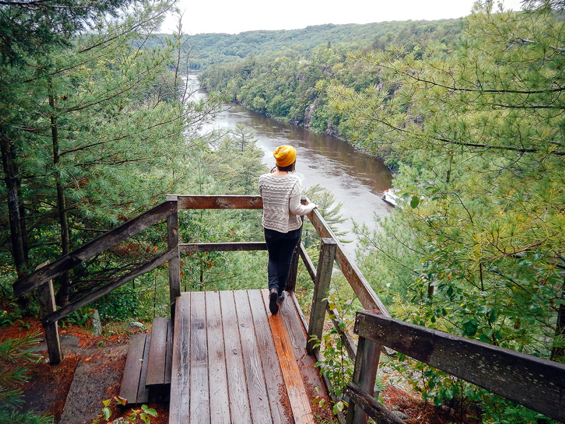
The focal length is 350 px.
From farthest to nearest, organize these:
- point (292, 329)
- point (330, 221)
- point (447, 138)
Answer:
point (330, 221) > point (447, 138) > point (292, 329)

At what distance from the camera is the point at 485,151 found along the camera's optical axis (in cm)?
384

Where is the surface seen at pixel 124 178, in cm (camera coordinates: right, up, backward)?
(-189, 40, -415)

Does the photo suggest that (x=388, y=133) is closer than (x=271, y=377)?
No

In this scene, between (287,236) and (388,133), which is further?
(388,133)

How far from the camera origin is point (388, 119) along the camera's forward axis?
4.37 metres

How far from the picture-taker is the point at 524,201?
3.55m

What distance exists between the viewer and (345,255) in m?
2.35

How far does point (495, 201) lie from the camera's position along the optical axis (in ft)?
16.1

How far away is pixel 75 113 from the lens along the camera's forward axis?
3.92m

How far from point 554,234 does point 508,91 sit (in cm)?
170

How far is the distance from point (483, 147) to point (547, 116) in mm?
604

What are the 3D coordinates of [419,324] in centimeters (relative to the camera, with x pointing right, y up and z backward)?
(93, -76, -239)

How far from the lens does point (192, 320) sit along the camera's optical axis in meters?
3.14

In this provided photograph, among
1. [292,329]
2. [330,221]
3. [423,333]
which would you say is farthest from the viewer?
[330,221]

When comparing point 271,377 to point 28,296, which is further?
point 28,296

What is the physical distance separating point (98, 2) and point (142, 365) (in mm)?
3120

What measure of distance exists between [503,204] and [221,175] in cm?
2366

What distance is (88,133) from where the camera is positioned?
3.95 meters

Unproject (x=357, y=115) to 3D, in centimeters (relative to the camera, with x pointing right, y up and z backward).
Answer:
(97, 125, -455)

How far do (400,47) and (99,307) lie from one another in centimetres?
544

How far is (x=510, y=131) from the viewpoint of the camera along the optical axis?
364cm

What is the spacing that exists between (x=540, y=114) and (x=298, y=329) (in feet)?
10.6
